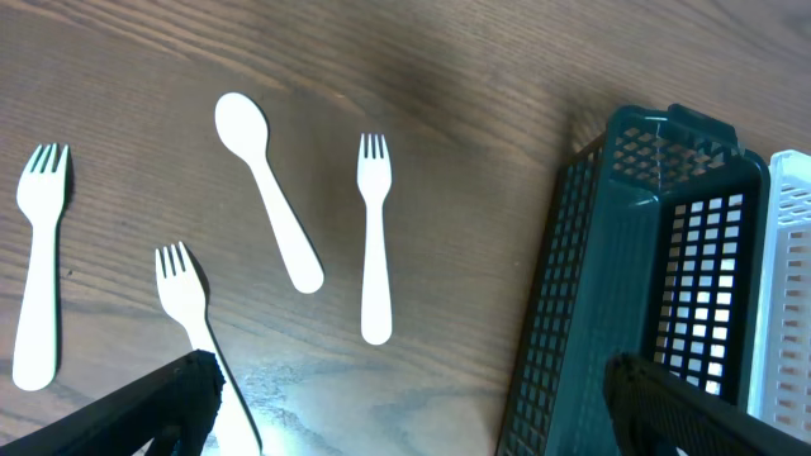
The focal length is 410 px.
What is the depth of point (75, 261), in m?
0.27
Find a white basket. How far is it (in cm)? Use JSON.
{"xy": [781, 361], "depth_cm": 34.9}
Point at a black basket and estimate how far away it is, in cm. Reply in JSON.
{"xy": [649, 271], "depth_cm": 35.0}
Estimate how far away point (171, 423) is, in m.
0.08
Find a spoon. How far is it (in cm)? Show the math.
Position in the image: (241, 120)
Endpoints: (225, 94), (321, 286)
Span in the image = √((321 - 225)² + (286 - 94)²) = 215 px
True span ≈ 16.0 cm
Distance from the camera = focal length · true span / span in the image = 410 · 16.0 / 215 = 30.5 cm
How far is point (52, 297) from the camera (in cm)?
26.6
